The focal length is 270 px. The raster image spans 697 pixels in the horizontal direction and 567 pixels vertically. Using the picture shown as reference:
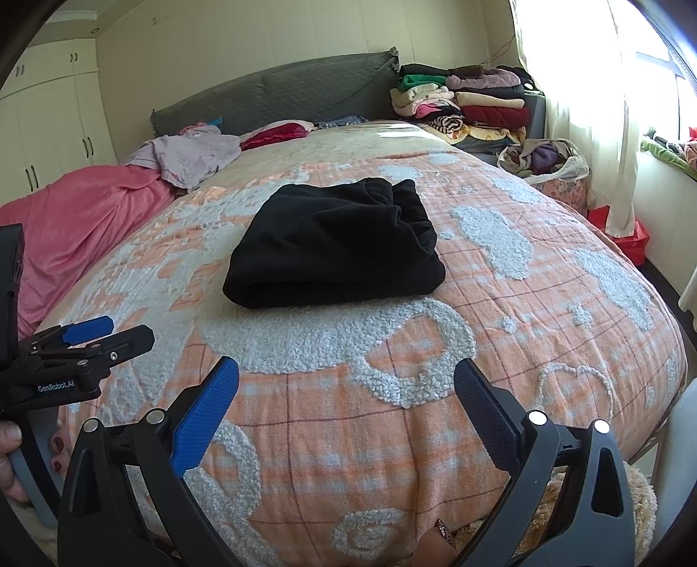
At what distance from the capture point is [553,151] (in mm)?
982

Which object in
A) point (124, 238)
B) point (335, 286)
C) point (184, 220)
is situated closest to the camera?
point (335, 286)

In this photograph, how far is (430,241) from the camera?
0.719ft

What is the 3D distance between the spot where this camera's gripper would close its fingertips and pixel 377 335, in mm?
85

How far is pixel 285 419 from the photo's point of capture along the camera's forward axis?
6.58 inches

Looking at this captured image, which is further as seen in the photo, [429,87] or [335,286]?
[429,87]

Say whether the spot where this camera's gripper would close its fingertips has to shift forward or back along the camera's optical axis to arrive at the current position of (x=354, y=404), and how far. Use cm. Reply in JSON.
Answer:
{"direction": "forward", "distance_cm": 4.1}

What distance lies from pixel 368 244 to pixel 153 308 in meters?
0.28

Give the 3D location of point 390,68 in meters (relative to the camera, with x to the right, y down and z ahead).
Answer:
(0.333, -1.682, 1.542)

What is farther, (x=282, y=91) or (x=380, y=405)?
(x=282, y=91)

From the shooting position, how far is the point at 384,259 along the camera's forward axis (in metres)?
0.22

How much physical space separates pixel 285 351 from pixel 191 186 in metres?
0.89

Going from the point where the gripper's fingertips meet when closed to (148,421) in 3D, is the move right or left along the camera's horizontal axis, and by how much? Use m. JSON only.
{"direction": "left", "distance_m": 0.062}

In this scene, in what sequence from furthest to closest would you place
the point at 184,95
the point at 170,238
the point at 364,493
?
the point at 184,95
the point at 170,238
the point at 364,493

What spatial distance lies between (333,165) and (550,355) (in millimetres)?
683

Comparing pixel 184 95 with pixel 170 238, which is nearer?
pixel 170 238

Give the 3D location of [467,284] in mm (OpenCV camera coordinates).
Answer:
(114, -2, 235)

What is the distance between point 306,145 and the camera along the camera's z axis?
1.08 m

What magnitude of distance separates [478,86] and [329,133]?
1065 mm

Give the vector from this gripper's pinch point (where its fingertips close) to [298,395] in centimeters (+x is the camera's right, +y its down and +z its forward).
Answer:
(-3.6, 4.3, 5.1)

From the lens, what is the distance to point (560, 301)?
20.1 cm

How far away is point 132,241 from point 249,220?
1.209 ft

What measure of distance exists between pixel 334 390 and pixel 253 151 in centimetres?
149.6

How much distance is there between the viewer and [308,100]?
167.8 cm

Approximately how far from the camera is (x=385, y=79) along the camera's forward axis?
5.226ft

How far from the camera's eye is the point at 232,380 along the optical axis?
0.10m

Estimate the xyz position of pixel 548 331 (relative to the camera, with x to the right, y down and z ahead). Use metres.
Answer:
(0.172, 0.039, 0.179)
